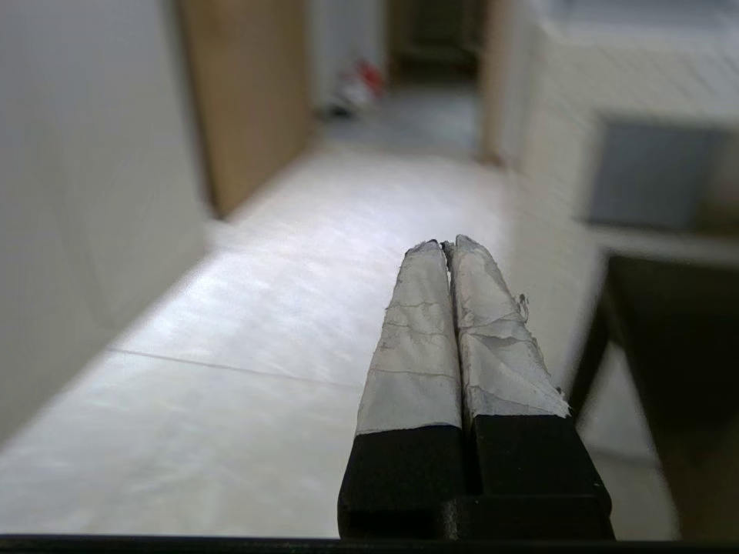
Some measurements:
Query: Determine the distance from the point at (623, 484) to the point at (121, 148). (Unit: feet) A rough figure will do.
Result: 5
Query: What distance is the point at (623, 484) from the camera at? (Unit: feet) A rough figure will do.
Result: 3
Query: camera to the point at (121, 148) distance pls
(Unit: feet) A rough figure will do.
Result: 5
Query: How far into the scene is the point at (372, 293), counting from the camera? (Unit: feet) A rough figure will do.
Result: 5
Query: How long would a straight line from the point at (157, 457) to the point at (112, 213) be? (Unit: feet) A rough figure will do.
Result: 2
